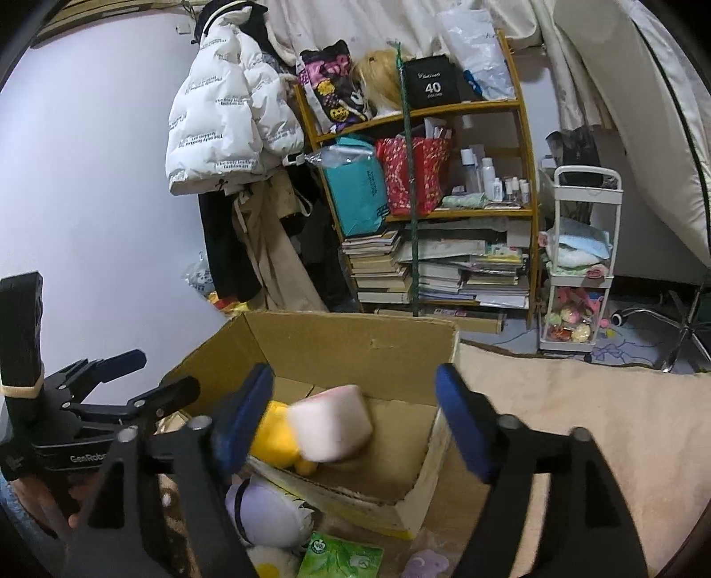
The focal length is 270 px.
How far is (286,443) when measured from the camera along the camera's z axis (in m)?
0.214

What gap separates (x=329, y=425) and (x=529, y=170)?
770 mm

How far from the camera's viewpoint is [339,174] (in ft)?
2.584

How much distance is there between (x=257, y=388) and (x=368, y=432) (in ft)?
0.562

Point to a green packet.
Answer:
(340, 558)

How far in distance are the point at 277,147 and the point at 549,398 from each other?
90.2cm

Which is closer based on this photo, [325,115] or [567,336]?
[567,336]

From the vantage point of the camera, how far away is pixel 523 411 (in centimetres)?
21.7

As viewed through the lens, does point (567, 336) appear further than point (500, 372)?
Yes

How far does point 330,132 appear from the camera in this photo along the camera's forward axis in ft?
2.598

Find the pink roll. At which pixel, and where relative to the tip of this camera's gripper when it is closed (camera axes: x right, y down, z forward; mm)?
(331,423), offset (-19, 66, 74)

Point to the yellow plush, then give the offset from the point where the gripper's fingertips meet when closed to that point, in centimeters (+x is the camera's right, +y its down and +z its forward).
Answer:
(276, 438), offset (-7.1, 9.2, 8.7)

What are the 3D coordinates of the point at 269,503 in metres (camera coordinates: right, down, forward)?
(-0.062, 0.152, 0.151)

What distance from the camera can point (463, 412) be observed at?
8.0cm

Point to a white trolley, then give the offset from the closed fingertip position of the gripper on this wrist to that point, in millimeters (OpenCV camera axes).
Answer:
(578, 266), offset (573, -109, 399)

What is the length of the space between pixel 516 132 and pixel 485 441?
1046 mm

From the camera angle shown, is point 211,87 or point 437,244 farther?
point 437,244

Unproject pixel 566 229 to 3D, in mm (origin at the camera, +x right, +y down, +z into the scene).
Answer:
(594, -183, 584)

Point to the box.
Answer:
(356, 347)

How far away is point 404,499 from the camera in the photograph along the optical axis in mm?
95

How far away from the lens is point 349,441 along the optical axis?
0.681 feet

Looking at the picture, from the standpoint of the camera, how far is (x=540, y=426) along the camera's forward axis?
7.68 inches
